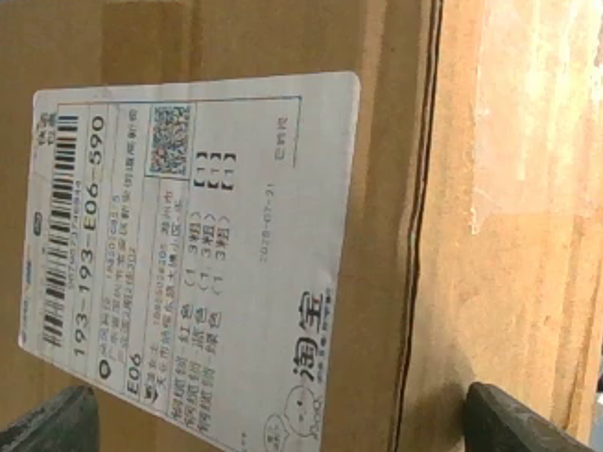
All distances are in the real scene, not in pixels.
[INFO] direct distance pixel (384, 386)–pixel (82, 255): 103 millimeters.
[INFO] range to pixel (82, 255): 203 millimeters.
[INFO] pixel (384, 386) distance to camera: 130 millimeters.
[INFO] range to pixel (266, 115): 152 millimeters.
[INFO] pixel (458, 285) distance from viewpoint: 139 millimeters.
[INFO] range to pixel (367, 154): 134 millimeters.
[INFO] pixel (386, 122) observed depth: 132 millimeters.
